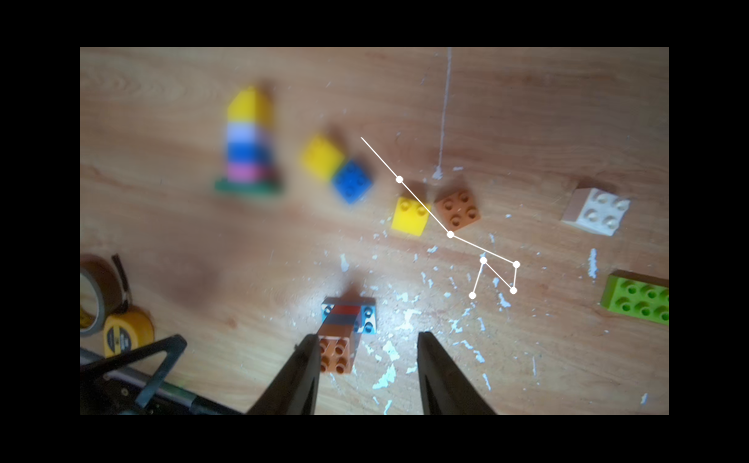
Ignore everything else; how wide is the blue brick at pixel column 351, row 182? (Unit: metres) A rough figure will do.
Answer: ~0.03 m
